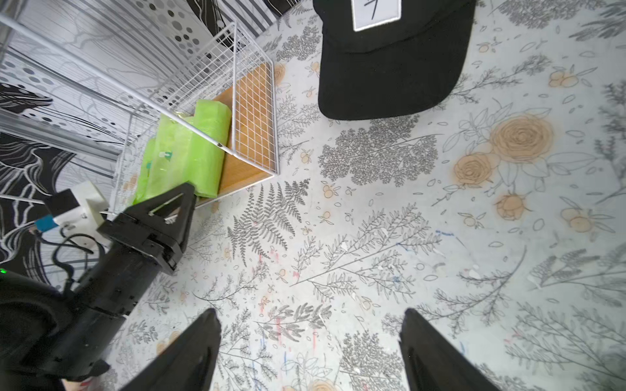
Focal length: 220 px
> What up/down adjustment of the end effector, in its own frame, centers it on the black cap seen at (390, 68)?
up by 9.6 cm
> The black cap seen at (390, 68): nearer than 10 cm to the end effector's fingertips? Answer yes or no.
no
